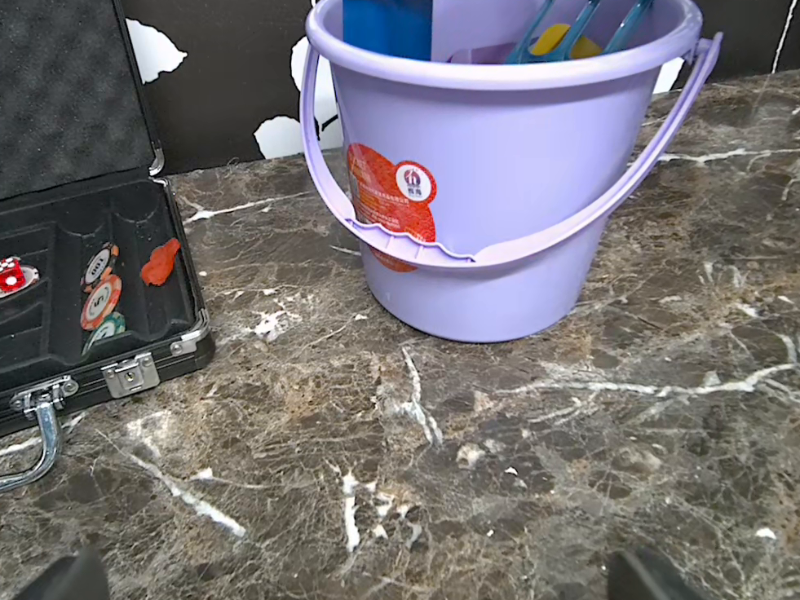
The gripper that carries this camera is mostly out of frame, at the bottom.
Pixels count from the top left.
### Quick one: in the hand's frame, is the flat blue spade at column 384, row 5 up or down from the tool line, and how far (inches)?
2.9 inches up

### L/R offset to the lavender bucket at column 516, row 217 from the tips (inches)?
3.3 inches right

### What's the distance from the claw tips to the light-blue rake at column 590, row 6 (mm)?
345 millimetres

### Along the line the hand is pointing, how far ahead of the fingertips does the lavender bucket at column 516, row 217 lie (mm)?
202 millimetres

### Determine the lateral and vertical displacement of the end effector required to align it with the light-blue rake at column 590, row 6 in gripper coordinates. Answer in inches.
5.7 inches right; 2.7 inches up

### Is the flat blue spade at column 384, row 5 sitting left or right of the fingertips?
Right

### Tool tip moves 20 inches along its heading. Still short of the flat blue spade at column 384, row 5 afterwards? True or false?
False

